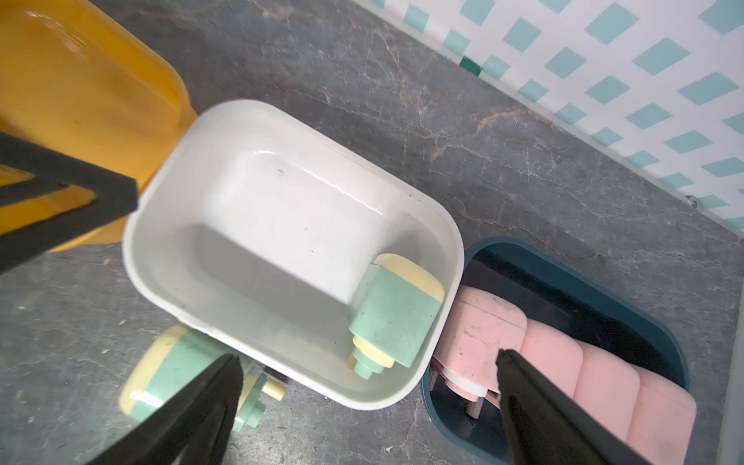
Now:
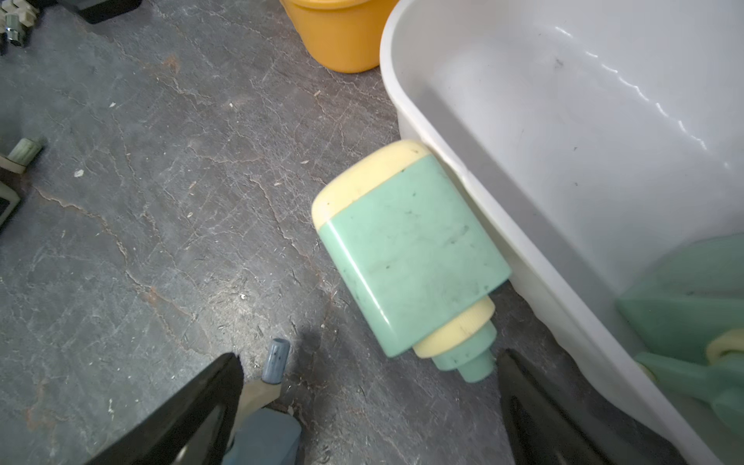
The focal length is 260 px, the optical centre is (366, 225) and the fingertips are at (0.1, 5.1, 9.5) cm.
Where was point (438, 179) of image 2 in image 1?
[188, 351]
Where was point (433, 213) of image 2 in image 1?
[192, 372]
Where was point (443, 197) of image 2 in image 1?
[195, 360]
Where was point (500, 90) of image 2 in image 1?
[250, 204]
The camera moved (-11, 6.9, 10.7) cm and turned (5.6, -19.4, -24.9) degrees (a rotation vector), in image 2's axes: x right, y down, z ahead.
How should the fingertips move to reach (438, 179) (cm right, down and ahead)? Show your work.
Match in image 1: (188, 351)
Lens distortion: small
Without the rotation = (188, 351) rotated by (-5.6, 19.4, 24.9) degrees = (256, 299)
Shift in x = 256 − 438 = -182 px
Pixels from centre = 256 − 366 = -110 px
Depth = (focal length × move right − pixels from centre × move ahead) ÷ shift = (260 × (-11) − (-110) × 10.7) ÷ (-182) = (-2860 − (-1177)) ÷ (-182) = -1683 ÷ (-182) = 9.2 cm
Right of the camera = (x − centre x) × depth ÷ focal length = (438 − 366) × 9.2 ÷ 260 = 2.5 cm
Down from the camera = (y − centre y) × depth ÷ focal length = (179 − 225) × 9.2 ÷ 260 = -1.6 cm
From the fingertips = (right, down, depth) − fingertips = (2.5, -1.6, 9.2) − (0.1, 5.1, 9.5) = (2.4, -6.7, -0.3) cm
Between the fingers? no
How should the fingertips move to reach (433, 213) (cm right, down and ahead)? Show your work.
Match in image 1: (192, 372)
Lens distortion: small
Without the rotation = (192, 372) rotated by (-5.6, 19.4, 24.9) degrees = (251, 317)
Shift in x = 251 − 433 = -182 px
Pixels from centre = 251 − 366 = -115 px
Depth = (focal length × move right − pixels from centre × move ahead) ÷ shift = (260 × (-11) − (-115) × 10.7) ÷ (-182) = (-2860 − (-1230.5)) ÷ (-182) = -1629.5 ÷ (-182) = 9.0 cm
Right of the camera = (x − centre x) × depth ÷ focal length = (433 − 366) × 9.0 ÷ 260 = 2.3 cm
Down from the camera = (y − centre y) × depth ÷ focal length = (213 − 225) × 9.0 ÷ 260 = -0.4 cm
From the fingertips = (right, down, depth) − fingertips = (2.3, -0.4, 9.0) − (0.1, 5.1, 9.5) = (2.2, -5.5, -0.5) cm
Between the fingers? no
